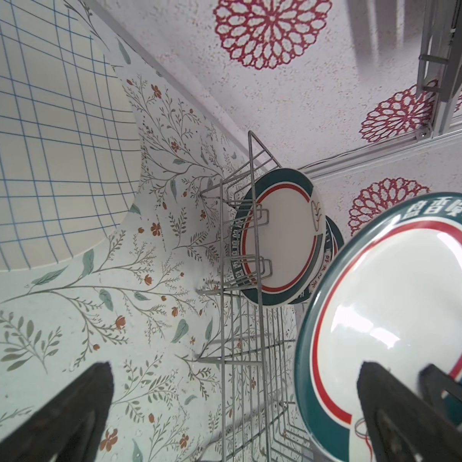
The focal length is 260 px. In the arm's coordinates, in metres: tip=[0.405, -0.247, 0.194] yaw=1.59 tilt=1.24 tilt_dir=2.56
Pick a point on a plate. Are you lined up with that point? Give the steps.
Plate: pixel (417, 299)
Going straight down, the gripper lands at: (14, 366)
Error right in the image ≈ 0.155 m
Error up in the image ≈ 0.043 m
Image right, in the arm's axes = (cos(yaw), sin(yaw)) = (cos(1.59), sin(1.59)) = (-0.019, 1.000)
Image up, in the arm's axes = (-sin(yaw), cos(yaw)) = (-1.000, -0.019)
Move = error right × image right + error up × image up = 0.155 × (-0.019, 1.000) + 0.043 × (-1.000, -0.019) = (-0.046, 0.154) m
New position = tip + move = (0.405, -0.247) + (-0.046, 0.154) = (0.359, -0.093) m
Distance to move = √((-0.046)² + 0.154²) = 0.161 m
Lined up (within 0.02 m)? 0.161 ≥ 0.02, so no
